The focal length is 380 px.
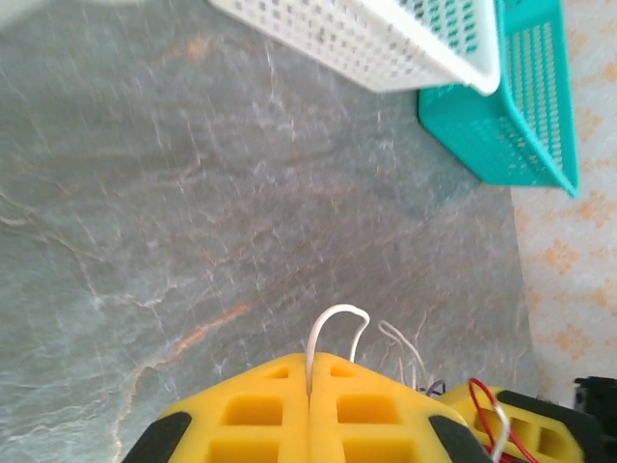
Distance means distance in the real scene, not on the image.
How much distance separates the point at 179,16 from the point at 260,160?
0.101m

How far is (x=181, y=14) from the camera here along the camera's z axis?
23.6 cm

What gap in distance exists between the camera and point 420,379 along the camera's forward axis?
1.195 ft

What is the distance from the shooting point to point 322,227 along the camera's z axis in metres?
0.298

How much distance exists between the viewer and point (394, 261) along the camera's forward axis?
14.17 inches

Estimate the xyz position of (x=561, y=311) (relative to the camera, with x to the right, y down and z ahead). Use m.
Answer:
(0.439, 0.134, 0.639)

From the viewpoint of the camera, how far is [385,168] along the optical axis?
0.371 m

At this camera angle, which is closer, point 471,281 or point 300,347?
point 300,347

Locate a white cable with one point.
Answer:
(337, 310)

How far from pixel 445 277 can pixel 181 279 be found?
12.35 inches

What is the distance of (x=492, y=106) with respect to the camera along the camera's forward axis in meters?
0.350

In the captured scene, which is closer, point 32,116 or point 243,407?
point 243,407

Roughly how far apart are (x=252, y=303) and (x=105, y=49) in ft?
0.546

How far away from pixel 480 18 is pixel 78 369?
38.8 cm

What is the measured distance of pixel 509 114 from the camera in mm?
341

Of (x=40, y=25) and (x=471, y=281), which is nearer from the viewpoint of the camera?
(x=40, y=25)

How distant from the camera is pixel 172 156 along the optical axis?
0.719ft

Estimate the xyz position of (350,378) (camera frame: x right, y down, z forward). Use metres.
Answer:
(0.010, 0.030, 0.077)
